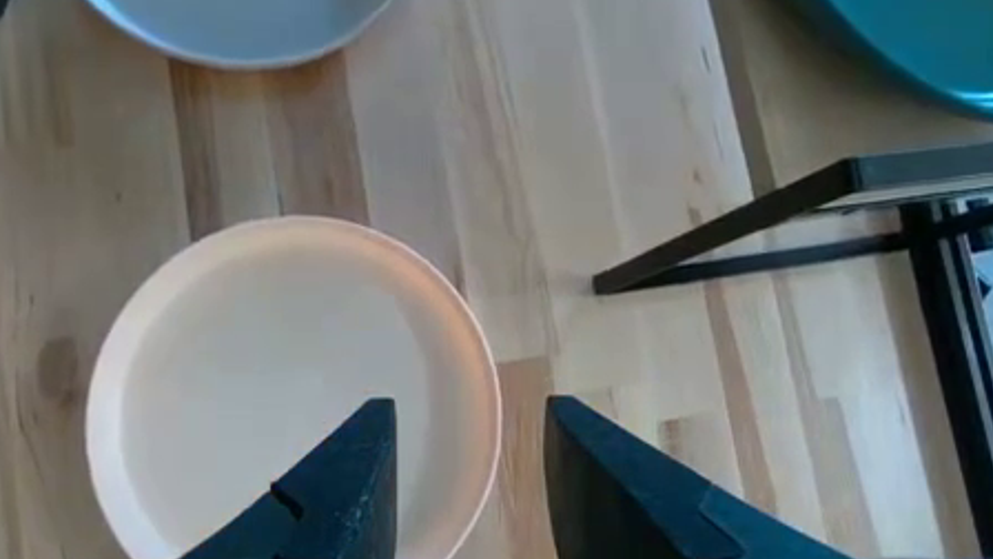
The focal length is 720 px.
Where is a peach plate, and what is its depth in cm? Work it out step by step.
Position in the image: (284, 393)
Opposite edges: (94, 375), (501, 429)
Size in pixels = √((501 - 94)² + (429 - 375)²) = 411 px
True size ≈ 18.8 cm
Depth = focal length · true size / size in pixels = 720 · 18.8 / 411 = 32.9 cm
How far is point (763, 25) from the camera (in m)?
0.247
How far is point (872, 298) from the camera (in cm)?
41.6
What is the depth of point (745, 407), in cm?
39.1
